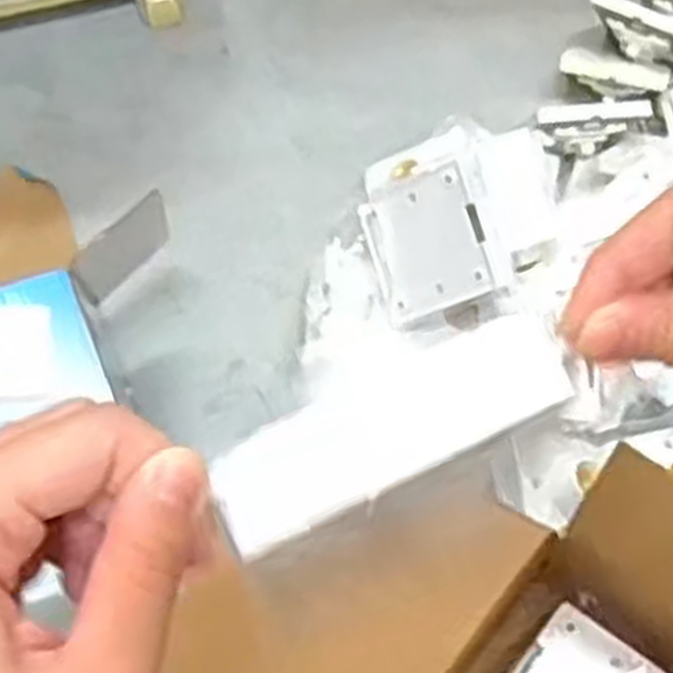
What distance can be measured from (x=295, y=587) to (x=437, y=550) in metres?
0.087

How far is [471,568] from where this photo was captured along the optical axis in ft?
1.987

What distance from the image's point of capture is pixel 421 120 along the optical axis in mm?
904

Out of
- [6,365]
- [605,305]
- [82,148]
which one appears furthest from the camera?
[82,148]

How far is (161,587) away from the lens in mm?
215

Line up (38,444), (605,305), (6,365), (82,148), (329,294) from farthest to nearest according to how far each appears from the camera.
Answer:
1. (82,148)
2. (329,294)
3. (6,365)
4. (605,305)
5. (38,444)

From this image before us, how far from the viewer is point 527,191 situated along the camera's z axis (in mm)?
687

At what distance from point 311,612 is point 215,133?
0.419 metres

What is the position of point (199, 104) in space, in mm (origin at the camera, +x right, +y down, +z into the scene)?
(-110, -189, 899)

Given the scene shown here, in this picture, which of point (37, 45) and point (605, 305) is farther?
point (37, 45)

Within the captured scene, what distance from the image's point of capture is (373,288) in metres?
0.722

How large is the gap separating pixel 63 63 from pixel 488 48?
1.176ft

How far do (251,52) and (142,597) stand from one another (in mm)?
770

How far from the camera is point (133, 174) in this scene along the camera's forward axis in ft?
2.813

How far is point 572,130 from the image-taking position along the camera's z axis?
0.788m

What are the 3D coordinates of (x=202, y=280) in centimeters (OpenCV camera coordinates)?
(-9.7, -4.1, 80.6)

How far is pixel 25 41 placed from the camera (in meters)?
0.929

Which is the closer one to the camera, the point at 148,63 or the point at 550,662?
the point at 550,662

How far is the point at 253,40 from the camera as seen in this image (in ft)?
3.056

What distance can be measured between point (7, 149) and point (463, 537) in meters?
0.479

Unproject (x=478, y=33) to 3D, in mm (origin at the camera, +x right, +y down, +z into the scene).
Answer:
(126, -269, 958)

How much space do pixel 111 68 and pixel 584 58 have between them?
1.264 feet
